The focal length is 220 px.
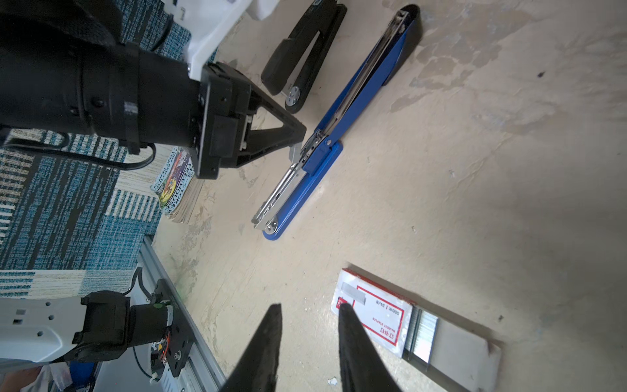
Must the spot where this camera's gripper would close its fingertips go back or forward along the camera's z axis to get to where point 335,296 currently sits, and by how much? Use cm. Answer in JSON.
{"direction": "forward", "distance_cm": 11.6}

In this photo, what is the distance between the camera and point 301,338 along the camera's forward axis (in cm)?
23.8

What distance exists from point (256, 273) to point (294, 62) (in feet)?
0.897

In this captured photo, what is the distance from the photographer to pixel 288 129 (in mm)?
211

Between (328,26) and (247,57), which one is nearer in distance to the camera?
(328,26)

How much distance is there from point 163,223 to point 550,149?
69.9cm

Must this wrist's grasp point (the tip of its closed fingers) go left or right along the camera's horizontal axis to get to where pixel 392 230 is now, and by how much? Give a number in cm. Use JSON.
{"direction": "right", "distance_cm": 7.7}

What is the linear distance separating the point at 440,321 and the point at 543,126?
0.148 m

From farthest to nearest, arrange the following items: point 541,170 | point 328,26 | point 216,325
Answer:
point 216,325
point 328,26
point 541,170

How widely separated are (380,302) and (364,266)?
34 mm

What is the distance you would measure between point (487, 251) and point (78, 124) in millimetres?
271

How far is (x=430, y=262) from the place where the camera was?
0.584ft

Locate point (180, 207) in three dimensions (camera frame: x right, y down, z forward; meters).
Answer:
(-0.272, 0.028, 0.461)

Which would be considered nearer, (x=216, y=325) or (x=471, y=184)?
(x=471, y=184)

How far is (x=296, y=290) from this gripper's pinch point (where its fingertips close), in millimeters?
173

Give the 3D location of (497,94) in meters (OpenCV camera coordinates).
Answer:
(0.148, -0.073, 0.174)

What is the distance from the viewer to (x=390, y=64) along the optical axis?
0.224 meters

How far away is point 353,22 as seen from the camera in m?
0.294

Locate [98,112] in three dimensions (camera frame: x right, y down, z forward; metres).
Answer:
(-0.121, -0.043, 0.125)

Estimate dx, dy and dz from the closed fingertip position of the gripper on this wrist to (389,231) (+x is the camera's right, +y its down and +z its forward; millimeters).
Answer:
(74, -18, 110)

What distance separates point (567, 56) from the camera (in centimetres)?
15.3

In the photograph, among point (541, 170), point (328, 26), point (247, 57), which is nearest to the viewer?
point (541, 170)

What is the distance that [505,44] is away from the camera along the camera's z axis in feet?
0.583

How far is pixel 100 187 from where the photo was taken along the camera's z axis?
0.559 m

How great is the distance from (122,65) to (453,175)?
24.0cm

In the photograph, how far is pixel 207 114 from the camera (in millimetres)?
133

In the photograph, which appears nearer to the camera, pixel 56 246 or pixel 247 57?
pixel 247 57
